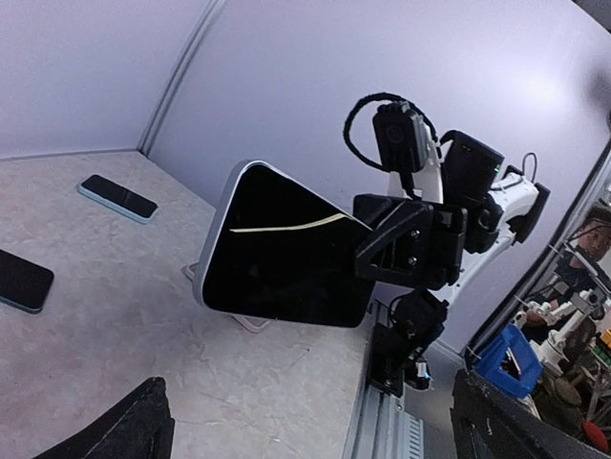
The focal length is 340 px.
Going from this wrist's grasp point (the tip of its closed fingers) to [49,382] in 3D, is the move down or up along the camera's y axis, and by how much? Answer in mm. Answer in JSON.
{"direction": "down", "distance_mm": 90}

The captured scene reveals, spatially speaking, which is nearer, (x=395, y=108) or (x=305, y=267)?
(x=305, y=267)

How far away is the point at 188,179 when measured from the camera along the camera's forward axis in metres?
0.86

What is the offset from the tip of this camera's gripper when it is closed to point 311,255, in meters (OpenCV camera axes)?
(0.001, -0.037, 0.083)

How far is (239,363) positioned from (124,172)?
0.50 meters

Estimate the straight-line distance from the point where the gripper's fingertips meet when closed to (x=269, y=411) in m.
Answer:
0.31

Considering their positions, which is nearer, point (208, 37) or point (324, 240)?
point (324, 240)

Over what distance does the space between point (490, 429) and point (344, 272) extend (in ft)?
0.46

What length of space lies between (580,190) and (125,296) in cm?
92.0

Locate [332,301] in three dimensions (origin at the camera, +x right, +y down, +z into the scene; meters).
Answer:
(0.016, 0.043, 0.200)

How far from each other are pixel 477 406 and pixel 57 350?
35.4 cm

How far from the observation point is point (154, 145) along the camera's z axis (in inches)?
34.15

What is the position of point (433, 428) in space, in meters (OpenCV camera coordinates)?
(0.208, 0.324, 0.459)

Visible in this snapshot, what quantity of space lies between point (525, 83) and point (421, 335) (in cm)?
58.9

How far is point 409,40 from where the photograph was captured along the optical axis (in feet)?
2.12

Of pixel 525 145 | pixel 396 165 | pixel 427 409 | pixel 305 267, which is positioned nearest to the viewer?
pixel 305 267

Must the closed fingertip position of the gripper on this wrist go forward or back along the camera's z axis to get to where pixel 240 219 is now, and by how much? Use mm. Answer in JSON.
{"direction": "forward", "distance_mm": 47}

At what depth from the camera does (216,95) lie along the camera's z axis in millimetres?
790

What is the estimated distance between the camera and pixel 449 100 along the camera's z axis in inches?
25.79

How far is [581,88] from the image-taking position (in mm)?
554

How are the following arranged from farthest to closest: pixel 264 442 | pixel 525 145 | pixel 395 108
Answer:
pixel 525 145 → pixel 264 442 → pixel 395 108

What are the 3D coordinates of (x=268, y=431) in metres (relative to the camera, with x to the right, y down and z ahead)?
(-0.042, 0.222, 0.326)

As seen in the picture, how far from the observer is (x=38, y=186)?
43.5 cm

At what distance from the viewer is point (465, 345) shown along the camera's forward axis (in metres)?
0.76

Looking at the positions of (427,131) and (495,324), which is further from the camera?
(495,324)

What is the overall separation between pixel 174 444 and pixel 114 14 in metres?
0.72

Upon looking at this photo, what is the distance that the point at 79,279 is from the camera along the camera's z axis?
1.157 feet
